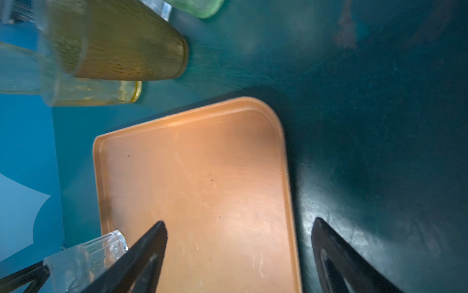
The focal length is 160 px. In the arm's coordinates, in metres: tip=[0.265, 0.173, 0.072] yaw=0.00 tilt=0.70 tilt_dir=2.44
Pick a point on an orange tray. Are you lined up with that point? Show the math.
Orange tray: pixel (194, 169)
Where the gripper would land if it went straight down: (270, 193)
Gap right in the image: about -0.093 m
Gap up in the image: about 0.009 m
Image right, in the arm's axes = (cos(yaw), sin(yaw)) = (cos(0.00), sin(0.00)) = (1.000, 0.000)
Image up, in the arm's axes = (-sin(yaw), cos(yaw)) = (0.000, 1.000)
Move = gap right * image right + gap up * image up = -0.093 * (1.000, 0.000) + 0.009 * (0.000, 1.000) = (-0.093, 0.009) m
New position = tip + move = (0.265, 0.173) + (-0.093, 0.009) = (0.172, 0.182) m
Length of the move = sqrt((-0.093)^2 + 0.009^2) = 0.093 m
Lined up (within 0.02 m)? 0.093 >= 0.02, so no
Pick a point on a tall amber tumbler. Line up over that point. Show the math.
Tall amber tumbler: pixel (112, 41)
Where the gripper would land if it went straight down: (270, 193)
Gap right in the image: about -0.092 m
Gap up in the image: about 0.114 m
Image right, in the arm's axes = (cos(yaw), sin(yaw)) = (cos(0.00), sin(0.00)) = (1.000, 0.000)
Image up, in the arm's axes = (-sin(yaw), cos(yaw)) = (0.000, 1.000)
Move = gap right * image right + gap up * image up = -0.092 * (1.000, 0.000) + 0.114 * (0.000, 1.000) = (-0.092, 0.114) m
New position = tip + move = (0.265, 0.173) + (-0.092, 0.114) = (0.173, 0.287) m
Length of the move = sqrt((-0.092)^2 + 0.114^2) = 0.146 m
Lined up before the move (within 0.02 m)? 0.146 >= 0.02, so no
